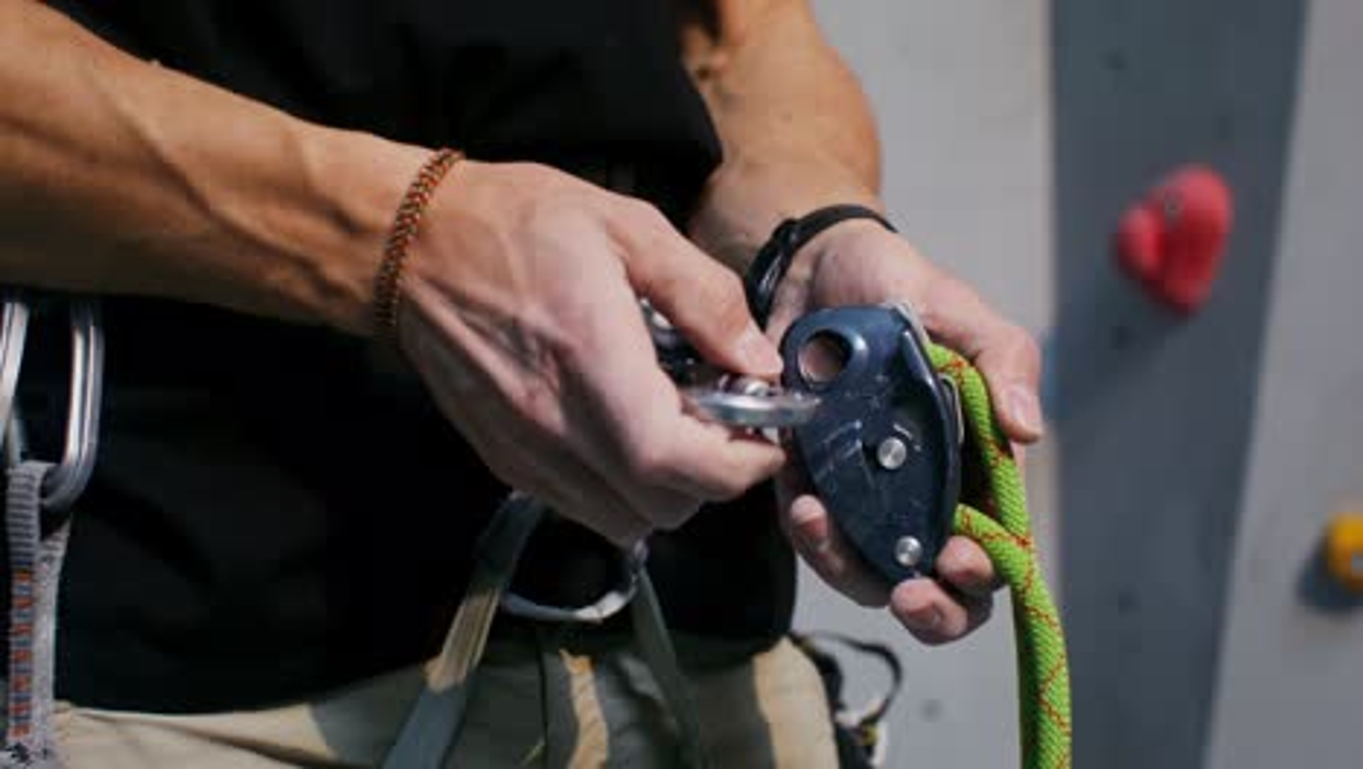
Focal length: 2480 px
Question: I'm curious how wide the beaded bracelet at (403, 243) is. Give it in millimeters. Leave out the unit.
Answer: 7

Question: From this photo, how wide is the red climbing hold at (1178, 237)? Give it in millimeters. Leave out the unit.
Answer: 89

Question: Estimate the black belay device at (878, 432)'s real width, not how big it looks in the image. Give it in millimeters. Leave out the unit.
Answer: 56

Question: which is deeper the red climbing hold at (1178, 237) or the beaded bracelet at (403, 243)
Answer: red climbing hold

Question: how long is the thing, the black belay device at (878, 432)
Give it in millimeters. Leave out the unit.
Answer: 94

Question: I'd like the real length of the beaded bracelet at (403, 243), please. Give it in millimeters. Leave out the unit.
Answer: 63

